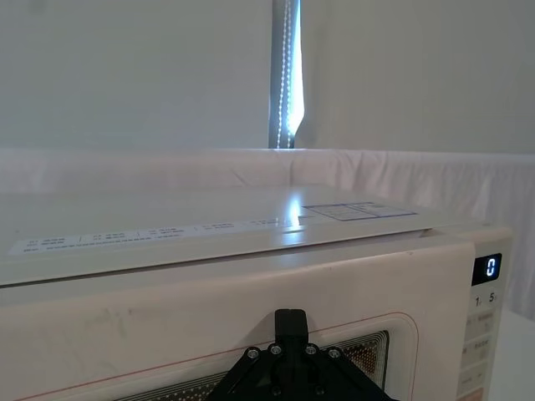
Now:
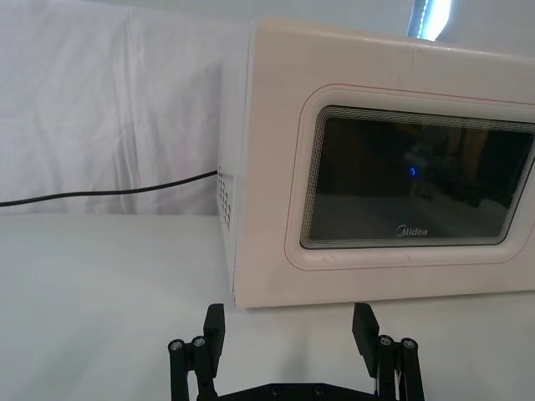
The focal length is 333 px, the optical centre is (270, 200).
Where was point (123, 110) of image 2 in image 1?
out of view
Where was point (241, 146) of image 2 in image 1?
out of view
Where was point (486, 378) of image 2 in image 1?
out of view
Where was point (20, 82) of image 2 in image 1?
out of view
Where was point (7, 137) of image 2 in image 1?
out of view
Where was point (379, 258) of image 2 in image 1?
out of view
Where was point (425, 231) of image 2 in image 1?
out of view
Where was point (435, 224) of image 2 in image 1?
out of view
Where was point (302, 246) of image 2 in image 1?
out of view
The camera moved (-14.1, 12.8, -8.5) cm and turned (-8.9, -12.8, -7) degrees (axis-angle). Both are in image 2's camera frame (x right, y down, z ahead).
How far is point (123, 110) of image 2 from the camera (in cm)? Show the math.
Match in image 1: out of view, so can't triangulate
Depth by eye ≈ 52.1 cm
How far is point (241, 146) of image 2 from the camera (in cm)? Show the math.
Match in image 1: out of view, so can't triangulate
Depth by eye ≈ 25.1 cm
